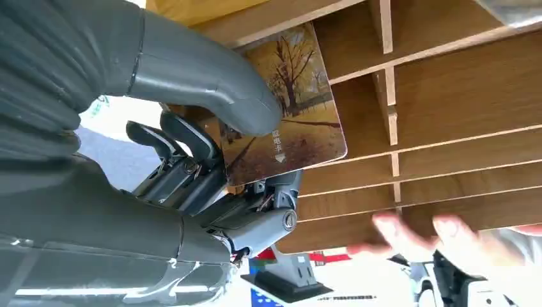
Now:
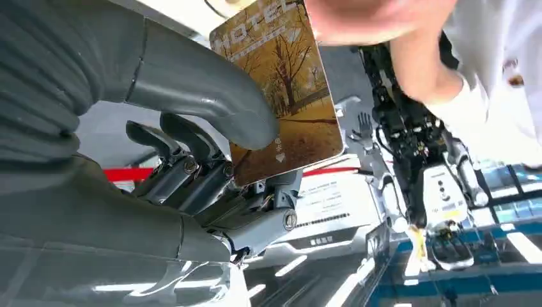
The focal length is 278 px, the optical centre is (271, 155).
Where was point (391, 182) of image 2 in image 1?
[430, 288]
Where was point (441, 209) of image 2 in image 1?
out of view
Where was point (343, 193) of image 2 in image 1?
[372, 271]
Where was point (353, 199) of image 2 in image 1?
[382, 280]
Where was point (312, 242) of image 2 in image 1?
out of view
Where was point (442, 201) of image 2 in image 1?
out of view
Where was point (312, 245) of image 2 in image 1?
out of view
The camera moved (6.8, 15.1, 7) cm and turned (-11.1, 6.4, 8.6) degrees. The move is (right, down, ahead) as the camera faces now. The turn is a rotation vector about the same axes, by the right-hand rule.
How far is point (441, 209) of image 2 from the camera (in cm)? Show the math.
Same point in image 1: out of view, so can't triangulate
Estimated depth ≈ 172.2 cm
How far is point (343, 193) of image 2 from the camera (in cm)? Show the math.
Same point in image 1: (372, 271)
Lens distortion: small
Without the rotation = (372, 271) rotated by (11.1, -6.4, -8.6) degrees = (345, 197)
Parallax in y = 197 - 193 = 4 px, too small to triangulate
Estimated depth ≈ 781.4 cm
